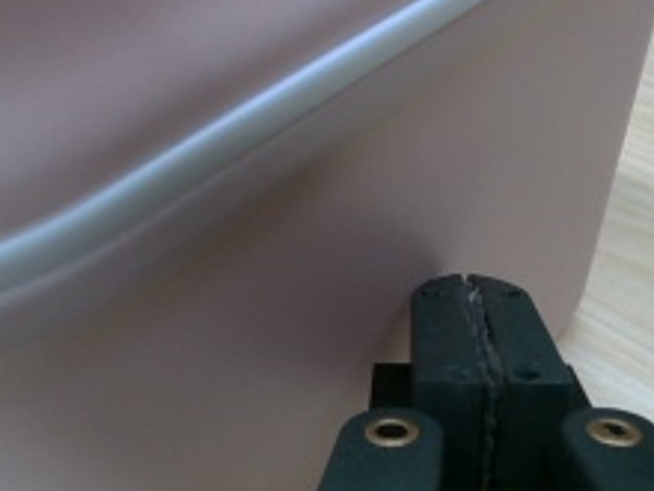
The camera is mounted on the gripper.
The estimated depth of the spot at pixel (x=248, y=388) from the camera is 8.5 cm.
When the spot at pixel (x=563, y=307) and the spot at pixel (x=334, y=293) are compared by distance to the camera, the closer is the spot at pixel (x=334, y=293).
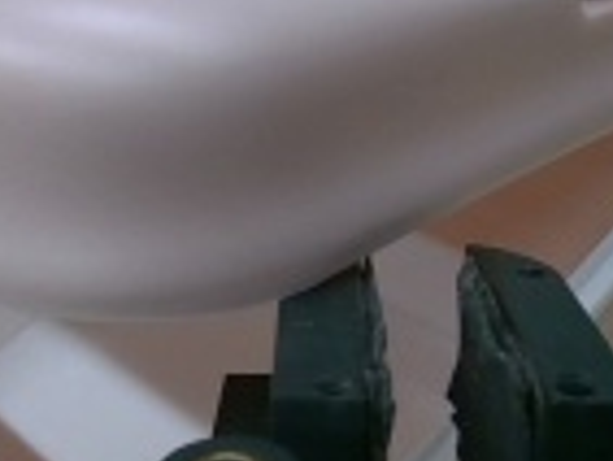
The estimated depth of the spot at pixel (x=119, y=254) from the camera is 8.4 cm.
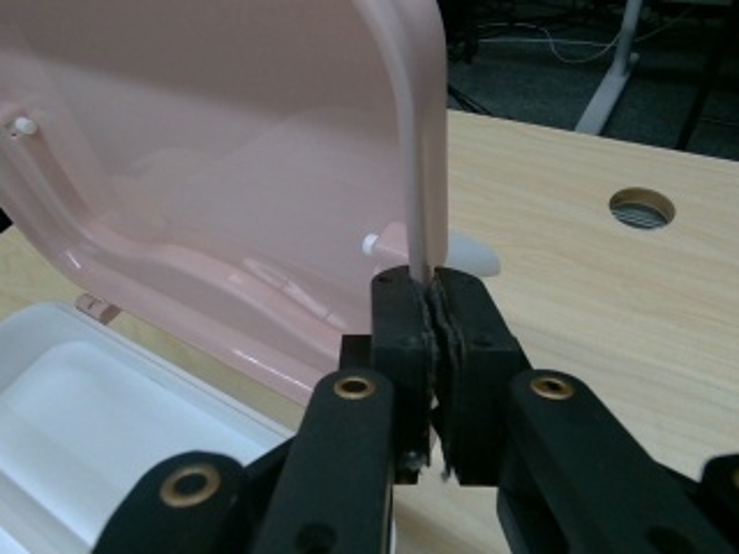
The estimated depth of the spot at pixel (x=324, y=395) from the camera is 6.9 cm.
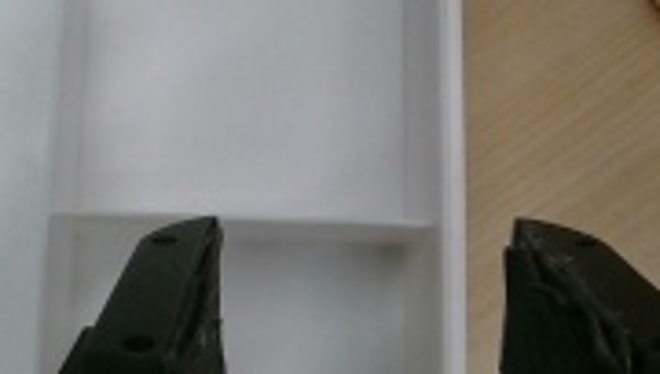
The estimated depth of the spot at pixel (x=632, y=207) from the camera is 18.9 cm.
